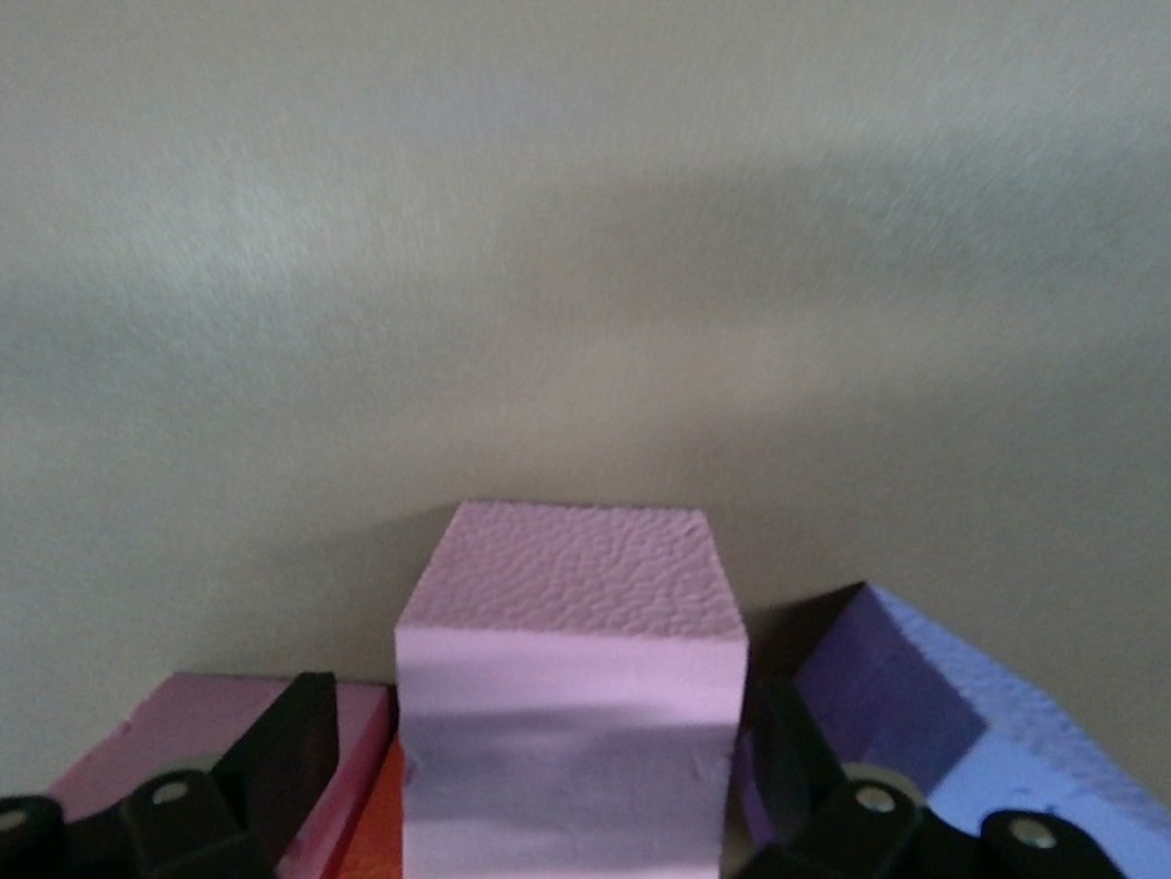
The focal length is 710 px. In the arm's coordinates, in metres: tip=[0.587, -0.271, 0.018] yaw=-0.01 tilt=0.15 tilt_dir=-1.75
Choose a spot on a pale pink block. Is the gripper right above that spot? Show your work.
Pale pink block: at (569, 705)
Going straight down, the gripper lands at: (546, 715)
Offset right in the picture ≈ 0.009 m
Offset up in the picture ≈ 0.028 m
Picture right, in the arm's axes = (cos(yaw), sin(yaw)) = (cos(-0.01), sin(-0.01)) = (1.000, -0.010)
Picture up, in the arm's axes = (-sin(yaw), cos(yaw)) = (0.010, 1.000)
Move = offset right × picture right + offset up × picture up = 0.009 × (1.000, -0.010) + 0.028 × (0.010, 1.000) = (0.009, 0.028) m
Target = tip + move = (0.587, -0.271) + (0.009, 0.028) = (0.596, -0.243) m
Length of the move = √(0.009² + 0.028²) = 0.029 m
Lined up (within 0.02 m)? 0.029 ≥ 0.02, so no
